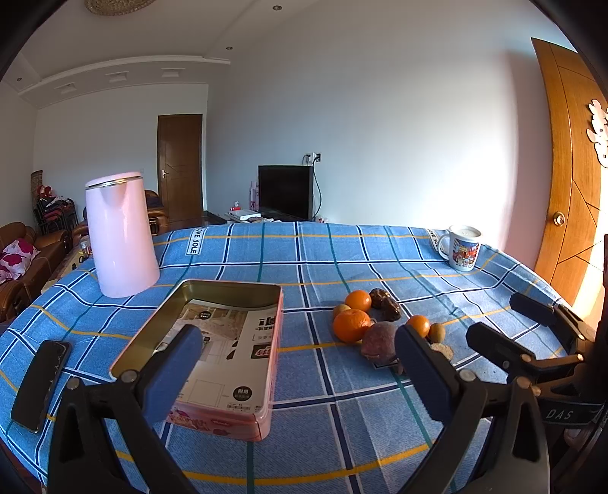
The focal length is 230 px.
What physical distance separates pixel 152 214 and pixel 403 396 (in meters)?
3.457

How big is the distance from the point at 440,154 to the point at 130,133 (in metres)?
4.397

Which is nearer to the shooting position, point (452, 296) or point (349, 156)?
point (452, 296)

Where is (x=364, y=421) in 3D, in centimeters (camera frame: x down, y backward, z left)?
(14.5, -16.6, -6.0)

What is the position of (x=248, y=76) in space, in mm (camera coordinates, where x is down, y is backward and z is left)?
(-2394, -2292, 644)

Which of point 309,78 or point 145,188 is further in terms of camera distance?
point 145,188

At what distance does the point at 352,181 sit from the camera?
5.182ft

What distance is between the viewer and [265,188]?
2163mm

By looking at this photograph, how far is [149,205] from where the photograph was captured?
9.689 feet

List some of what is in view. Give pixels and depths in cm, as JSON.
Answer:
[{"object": "open tin", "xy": [213, 342], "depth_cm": 26.1}, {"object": "bench", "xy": [342, 429], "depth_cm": 16.0}]

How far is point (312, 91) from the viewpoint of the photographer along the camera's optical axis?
1.610 metres

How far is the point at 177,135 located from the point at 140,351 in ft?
14.915

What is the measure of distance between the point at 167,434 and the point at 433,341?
321 mm

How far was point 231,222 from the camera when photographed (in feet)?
8.055

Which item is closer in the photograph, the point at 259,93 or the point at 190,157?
the point at 259,93

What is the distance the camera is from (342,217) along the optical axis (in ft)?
5.677

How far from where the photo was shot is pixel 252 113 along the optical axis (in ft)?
7.786

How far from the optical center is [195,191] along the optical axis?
13.457 feet
